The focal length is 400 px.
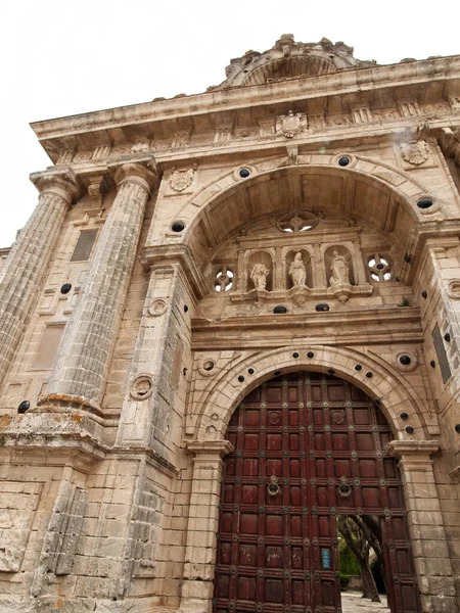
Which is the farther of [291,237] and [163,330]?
[291,237]

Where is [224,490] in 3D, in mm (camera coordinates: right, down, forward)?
(-108, 3551, 7770)

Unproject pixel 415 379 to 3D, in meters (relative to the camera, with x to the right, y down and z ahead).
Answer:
(3.55, 1.40, 7.71)

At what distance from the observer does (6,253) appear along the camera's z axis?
37.5 ft

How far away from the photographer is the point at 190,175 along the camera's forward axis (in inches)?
400

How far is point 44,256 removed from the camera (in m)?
9.48

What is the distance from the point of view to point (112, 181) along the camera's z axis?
1077cm

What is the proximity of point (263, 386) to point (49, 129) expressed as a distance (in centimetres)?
922

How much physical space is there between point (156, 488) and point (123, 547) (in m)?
1.15

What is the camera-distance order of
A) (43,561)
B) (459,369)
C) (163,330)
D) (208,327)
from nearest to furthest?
(43,561)
(459,369)
(163,330)
(208,327)

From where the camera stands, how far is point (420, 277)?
816 centimetres

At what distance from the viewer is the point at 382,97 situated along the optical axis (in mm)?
10039

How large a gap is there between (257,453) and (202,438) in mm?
1139

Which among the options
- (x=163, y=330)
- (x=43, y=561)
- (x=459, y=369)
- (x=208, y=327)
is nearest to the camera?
(x=43, y=561)

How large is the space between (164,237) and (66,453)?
16.1ft

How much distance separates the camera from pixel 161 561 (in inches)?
263

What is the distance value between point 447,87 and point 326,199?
3.77 meters

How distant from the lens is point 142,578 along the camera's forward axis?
6012 millimetres

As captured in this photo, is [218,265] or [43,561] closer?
[43,561]

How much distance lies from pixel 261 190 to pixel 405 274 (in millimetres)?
3999

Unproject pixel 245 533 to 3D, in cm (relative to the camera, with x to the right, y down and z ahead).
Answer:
(29, 415, 736)

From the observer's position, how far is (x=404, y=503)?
23.0 ft
